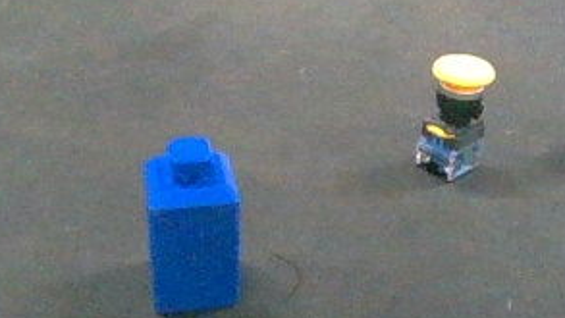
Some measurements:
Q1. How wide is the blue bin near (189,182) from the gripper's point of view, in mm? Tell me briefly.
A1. About 45 mm.

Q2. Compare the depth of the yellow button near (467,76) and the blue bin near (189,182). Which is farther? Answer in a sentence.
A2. I'd go with the yellow button.

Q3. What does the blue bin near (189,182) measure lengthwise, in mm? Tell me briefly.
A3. 93 mm.

